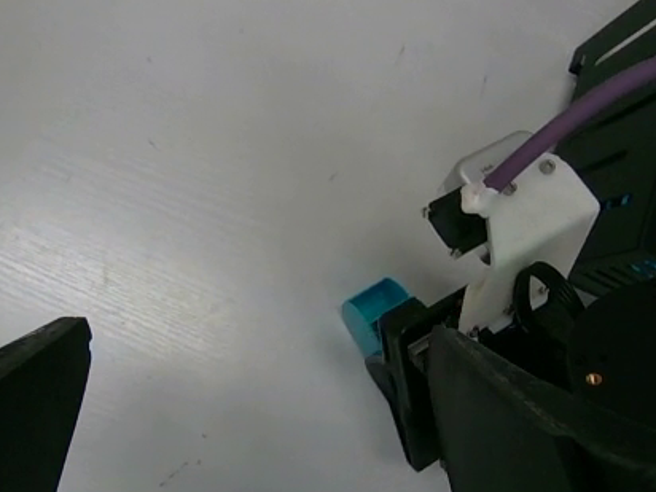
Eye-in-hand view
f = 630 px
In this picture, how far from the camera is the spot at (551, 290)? 254 millimetres.
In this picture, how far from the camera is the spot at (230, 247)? 391 millimetres.
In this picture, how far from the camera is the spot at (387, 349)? 285 millimetres.
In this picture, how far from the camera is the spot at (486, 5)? 468 millimetres.
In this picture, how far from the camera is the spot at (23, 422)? 108 millimetres.
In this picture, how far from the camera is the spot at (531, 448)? 90 millimetres.
